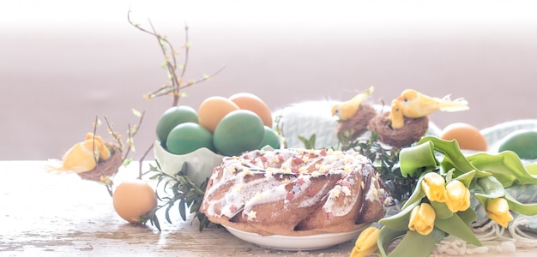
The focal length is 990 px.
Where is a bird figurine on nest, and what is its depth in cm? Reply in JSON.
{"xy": [425, 104], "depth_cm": 135.3}
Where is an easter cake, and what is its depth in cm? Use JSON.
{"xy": [294, 192], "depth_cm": 112.9}
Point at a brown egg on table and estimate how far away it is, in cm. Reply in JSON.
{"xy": [465, 136], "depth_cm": 137.9}
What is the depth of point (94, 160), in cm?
135.3
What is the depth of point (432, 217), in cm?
110.5
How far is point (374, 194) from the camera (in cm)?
116.5
